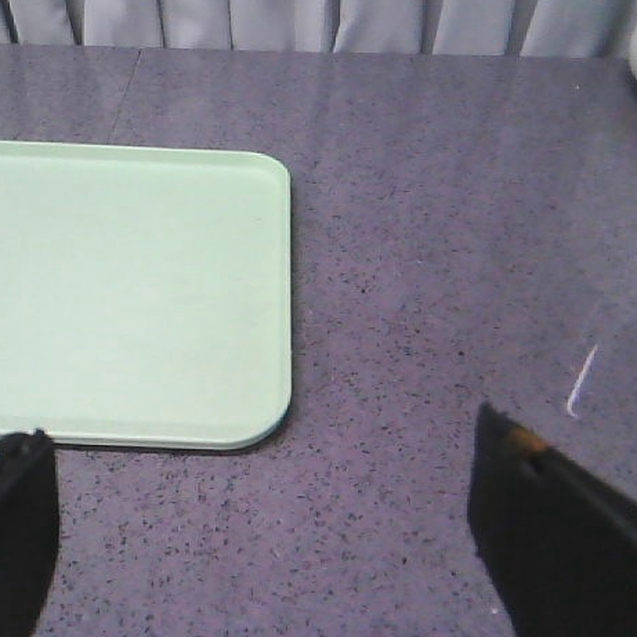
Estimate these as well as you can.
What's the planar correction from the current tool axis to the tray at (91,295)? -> Left 9.7 cm, down 7.4 cm
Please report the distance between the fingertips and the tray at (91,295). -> About 30.4 cm
